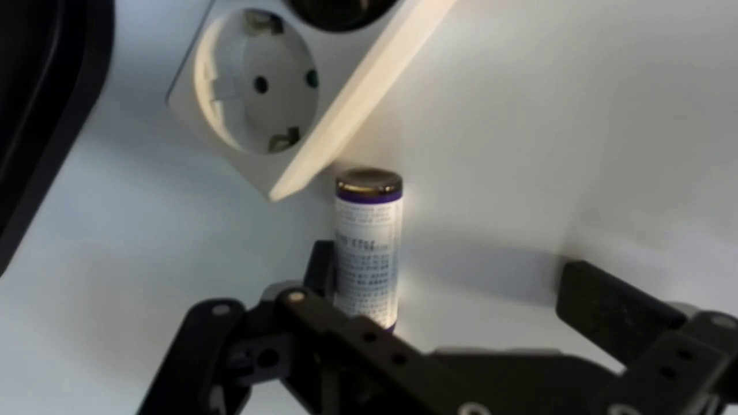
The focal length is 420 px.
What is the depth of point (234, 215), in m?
0.183
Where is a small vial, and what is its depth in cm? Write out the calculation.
Position in the image: (368, 259)
Opposite edges: (334, 248), (399, 249)
Size in pixels = √((399 − 334)² + (249 − 248)²) = 65 px
Real size ≈ 2.3 cm
Distance from the camera = focal length × real size ÷ size in pixels = 420 × 2.3 ÷ 65 = 14.9 cm
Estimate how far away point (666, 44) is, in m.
0.116
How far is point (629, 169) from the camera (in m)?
0.128
